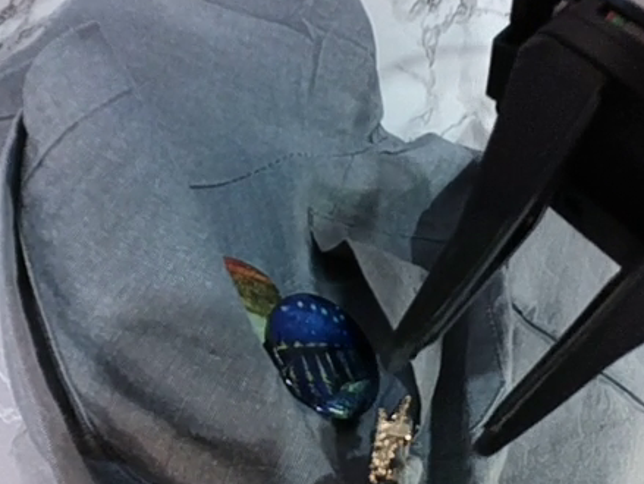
Estimate the extra distance from the camera to the surface at (393, 78) compared with the surface at (57, 0). Use cm. Digits only.
=> 7.0
Which one is farther, camera-wise: the surface at (434, 178) or the surface at (97, 332)?
=> surface at (434, 178)
What's the camera's distance to the surface at (195, 329), in cm? Digits only.
=> 10.6
Estimate the distance between the camera and the surface at (609, 87). Use cm. Digits only.
=> 9.3
